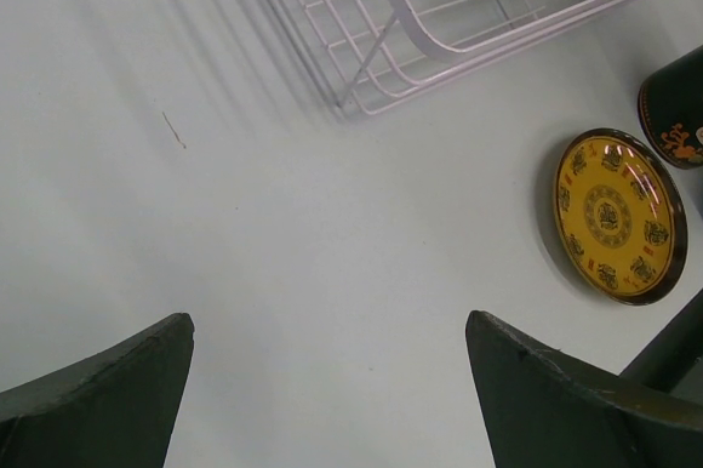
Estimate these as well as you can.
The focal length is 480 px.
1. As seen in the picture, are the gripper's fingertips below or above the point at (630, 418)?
above
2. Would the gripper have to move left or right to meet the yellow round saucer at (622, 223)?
right
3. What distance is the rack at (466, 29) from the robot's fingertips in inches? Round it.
13
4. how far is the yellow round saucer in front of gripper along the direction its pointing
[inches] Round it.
8
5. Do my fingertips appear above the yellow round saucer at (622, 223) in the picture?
no
